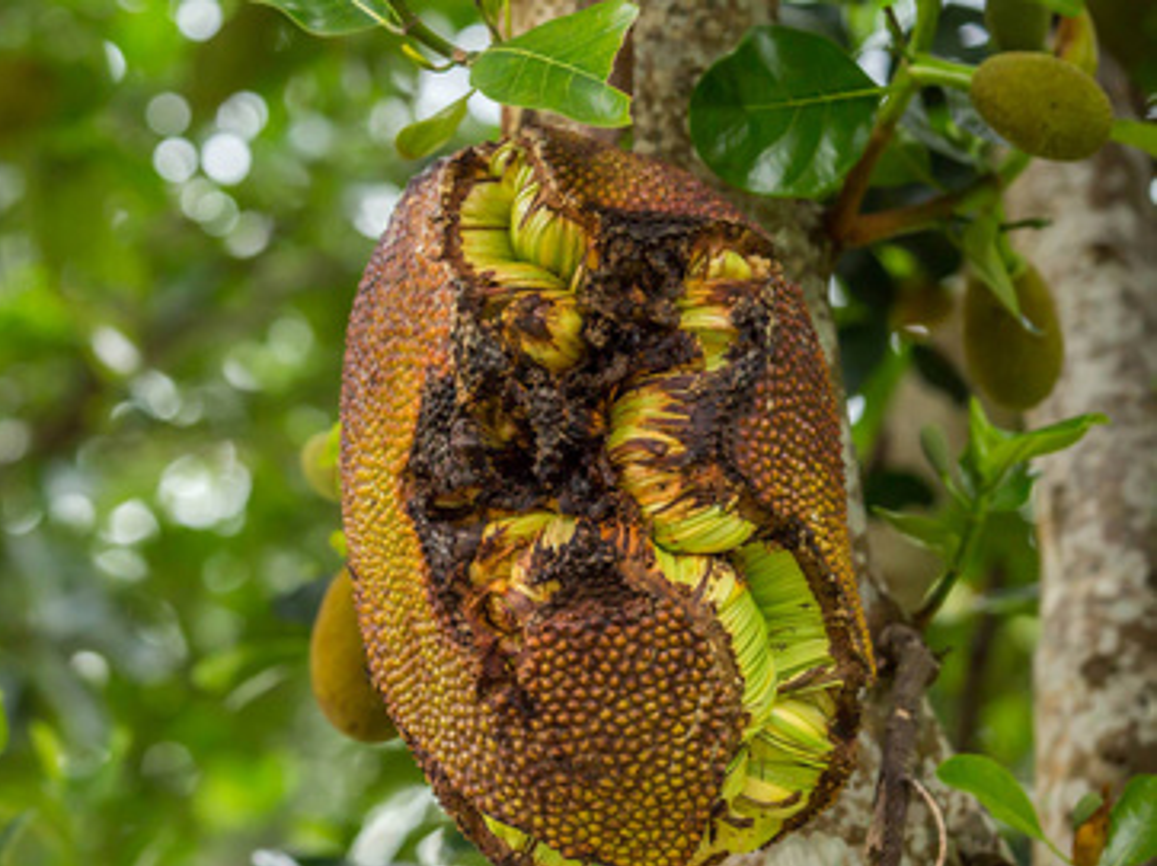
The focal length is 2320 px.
Lengthwise, the unripe green fruit @ 346,669 comes in at around three inches.
The range from the camera to the cracked jackfruit @ 599,512 is thirty-six inches.
The distance of the unripe green fruit @ 346,669 from the cracked jackfruit @ 599,512 is about eleven inches.
